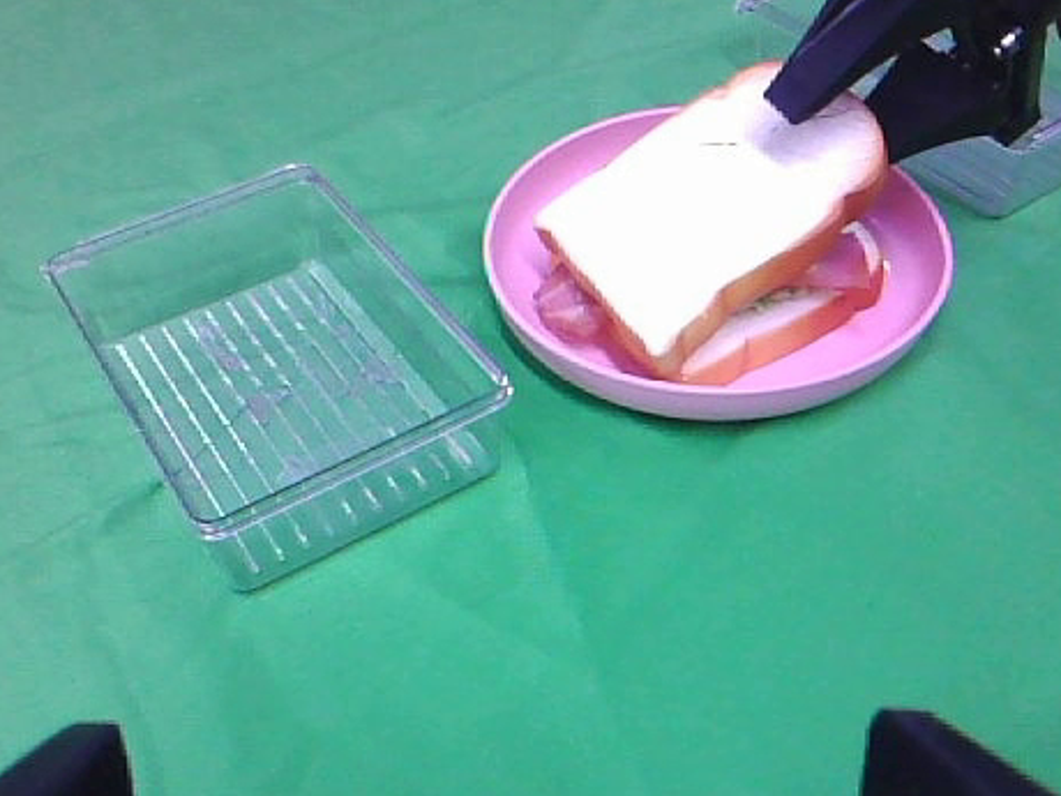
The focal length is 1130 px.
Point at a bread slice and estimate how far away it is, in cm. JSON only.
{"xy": [730, 199], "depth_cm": 48.5}
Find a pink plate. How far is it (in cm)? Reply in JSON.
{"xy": [852, 356], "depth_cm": 50.3}
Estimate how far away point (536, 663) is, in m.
0.417
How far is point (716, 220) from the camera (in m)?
0.490
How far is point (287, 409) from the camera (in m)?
0.507
